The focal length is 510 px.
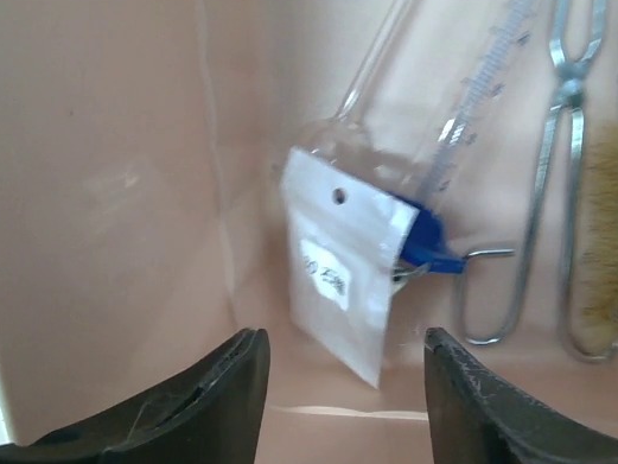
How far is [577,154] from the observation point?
0.20m

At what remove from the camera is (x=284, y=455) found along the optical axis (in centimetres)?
19.2

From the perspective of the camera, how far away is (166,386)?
0.10m

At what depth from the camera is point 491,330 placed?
0.23 meters

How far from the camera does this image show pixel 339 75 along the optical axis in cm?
22.3

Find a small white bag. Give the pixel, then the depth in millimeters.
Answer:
(342, 266), 198 millimeters

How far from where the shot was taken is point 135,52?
16.3 centimetres

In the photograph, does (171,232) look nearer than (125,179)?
No

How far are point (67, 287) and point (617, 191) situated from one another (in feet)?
0.66

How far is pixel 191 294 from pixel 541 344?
15.6 centimetres

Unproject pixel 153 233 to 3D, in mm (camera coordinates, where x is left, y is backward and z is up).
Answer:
(49, -170, -1)

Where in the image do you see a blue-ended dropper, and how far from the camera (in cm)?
(479,82), 20.7 cm

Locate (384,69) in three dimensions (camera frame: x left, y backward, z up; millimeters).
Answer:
(-33, -217, 69)

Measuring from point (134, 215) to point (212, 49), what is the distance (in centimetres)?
7.9

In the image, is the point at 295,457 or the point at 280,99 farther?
the point at 280,99

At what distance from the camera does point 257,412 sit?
12.8 cm

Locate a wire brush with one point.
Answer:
(612, 217)

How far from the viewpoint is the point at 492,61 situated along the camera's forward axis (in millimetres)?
204

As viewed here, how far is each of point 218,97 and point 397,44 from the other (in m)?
0.08
